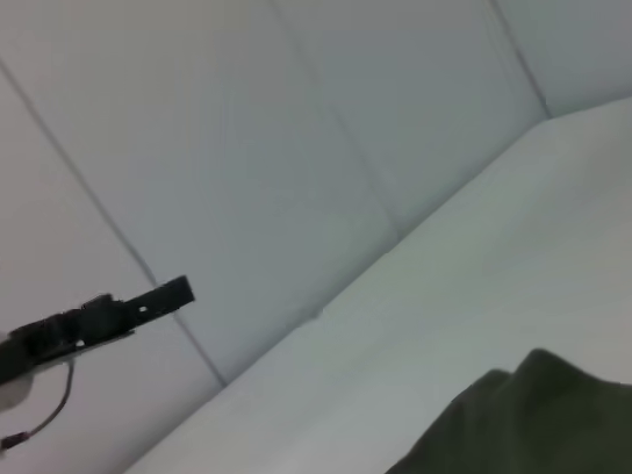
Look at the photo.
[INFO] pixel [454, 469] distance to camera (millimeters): 530
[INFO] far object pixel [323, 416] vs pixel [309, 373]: pixel [309, 373]
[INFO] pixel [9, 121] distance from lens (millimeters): 860
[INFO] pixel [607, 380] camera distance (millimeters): 525
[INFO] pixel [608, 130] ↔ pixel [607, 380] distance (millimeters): 596
